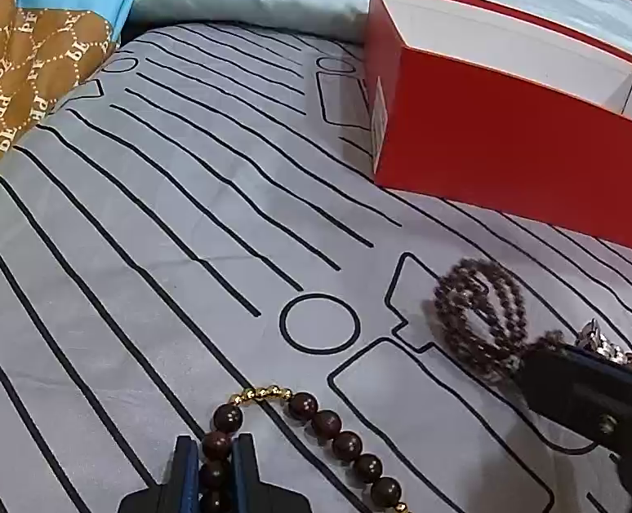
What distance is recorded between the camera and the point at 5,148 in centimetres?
27.2

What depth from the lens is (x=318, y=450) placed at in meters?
0.13

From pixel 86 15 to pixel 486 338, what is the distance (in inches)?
13.05

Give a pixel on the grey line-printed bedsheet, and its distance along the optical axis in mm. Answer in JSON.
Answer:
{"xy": [130, 249], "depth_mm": 169}

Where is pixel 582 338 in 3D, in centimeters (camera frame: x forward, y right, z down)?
(17.3, 10.4, 2.7)

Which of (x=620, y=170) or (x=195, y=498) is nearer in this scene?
(x=195, y=498)

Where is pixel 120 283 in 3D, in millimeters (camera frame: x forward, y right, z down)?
(157, -64, 8)

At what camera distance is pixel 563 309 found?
18.4cm

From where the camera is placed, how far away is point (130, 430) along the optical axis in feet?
0.39

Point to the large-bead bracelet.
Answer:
[344, 444]

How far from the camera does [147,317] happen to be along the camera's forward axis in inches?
5.82

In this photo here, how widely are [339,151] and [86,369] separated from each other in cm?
15.8

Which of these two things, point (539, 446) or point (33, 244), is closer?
point (539, 446)

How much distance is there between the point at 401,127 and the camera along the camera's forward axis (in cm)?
20.4

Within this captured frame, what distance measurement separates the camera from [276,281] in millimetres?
169

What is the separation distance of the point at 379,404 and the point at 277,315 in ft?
0.14

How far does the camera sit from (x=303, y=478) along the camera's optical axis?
0.12m

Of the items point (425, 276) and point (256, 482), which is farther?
point (425, 276)

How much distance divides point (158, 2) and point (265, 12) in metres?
0.08
